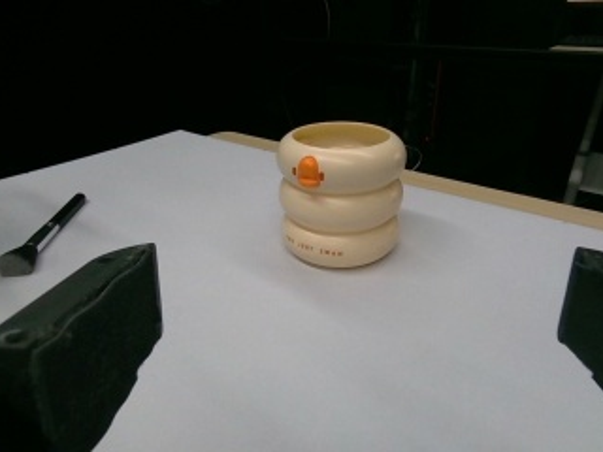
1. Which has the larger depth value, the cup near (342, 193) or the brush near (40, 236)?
brush
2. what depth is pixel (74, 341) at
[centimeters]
6.1
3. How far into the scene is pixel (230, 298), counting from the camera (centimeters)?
30.5
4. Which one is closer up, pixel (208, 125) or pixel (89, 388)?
pixel (89, 388)
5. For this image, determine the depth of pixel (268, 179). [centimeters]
50.6
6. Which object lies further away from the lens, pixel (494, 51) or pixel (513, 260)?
pixel (494, 51)
